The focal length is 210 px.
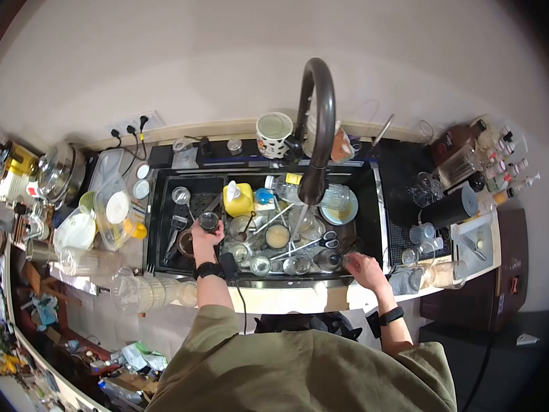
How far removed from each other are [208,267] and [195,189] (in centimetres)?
36.5

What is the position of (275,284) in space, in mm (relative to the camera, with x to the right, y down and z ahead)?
(4, 214, 550)

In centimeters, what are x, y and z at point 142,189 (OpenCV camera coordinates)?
(-42.1, -5.1, 57.8)

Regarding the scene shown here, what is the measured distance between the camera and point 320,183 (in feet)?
1.154

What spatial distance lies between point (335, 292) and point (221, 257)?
324 mm

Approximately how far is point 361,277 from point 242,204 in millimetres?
375

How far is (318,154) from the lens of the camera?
29.3 centimetres

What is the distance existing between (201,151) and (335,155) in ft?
1.304

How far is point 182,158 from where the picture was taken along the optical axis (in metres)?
0.603

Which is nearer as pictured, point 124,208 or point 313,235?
point 124,208

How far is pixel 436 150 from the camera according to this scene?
604 millimetres

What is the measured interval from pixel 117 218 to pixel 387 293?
0.710m

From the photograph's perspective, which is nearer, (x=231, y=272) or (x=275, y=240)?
(x=231, y=272)

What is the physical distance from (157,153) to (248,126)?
350mm

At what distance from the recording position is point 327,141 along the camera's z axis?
0.898 ft

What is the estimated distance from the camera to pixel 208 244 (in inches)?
19.68

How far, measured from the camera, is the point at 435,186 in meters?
0.508

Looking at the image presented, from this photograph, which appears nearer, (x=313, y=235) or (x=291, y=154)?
(x=291, y=154)

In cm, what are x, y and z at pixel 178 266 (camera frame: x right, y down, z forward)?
(-30.6, 19.8, 61.1)

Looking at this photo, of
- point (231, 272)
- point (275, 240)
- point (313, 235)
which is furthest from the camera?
point (313, 235)

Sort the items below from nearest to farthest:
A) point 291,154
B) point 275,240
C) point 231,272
point 231,272 → point 291,154 → point 275,240

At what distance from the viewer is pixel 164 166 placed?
58.4 cm

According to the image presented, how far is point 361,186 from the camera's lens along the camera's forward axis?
0.694 meters
